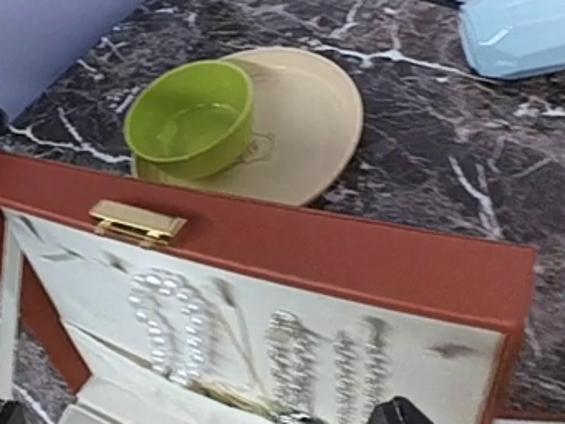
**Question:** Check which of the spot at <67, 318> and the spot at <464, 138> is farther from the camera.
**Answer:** The spot at <464, 138>

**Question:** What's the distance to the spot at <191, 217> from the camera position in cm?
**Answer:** 17.7 centimeters

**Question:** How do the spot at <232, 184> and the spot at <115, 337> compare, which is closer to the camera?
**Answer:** The spot at <115, 337>

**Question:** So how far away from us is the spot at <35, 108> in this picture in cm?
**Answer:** 61.1 centimeters

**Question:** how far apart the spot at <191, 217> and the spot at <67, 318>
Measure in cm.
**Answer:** 15.2 centimeters

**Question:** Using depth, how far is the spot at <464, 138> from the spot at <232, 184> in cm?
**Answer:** 19.1 centimeters

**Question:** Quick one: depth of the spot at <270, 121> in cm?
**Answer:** 49.0 centimeters

